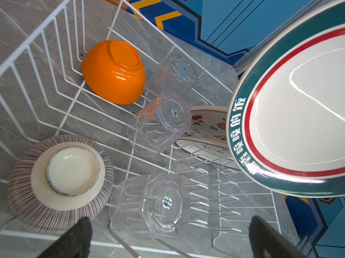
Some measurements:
Operator: Is the gripper going to be short of the striped bowl at (60, 182) even after moving 10 centimeters in the direction it points? (yes/no)
Robot: no
Operator: aim check on the striped bowl at (60, 182), tolerance 5 centimeters
(yes/no)
Robot: no
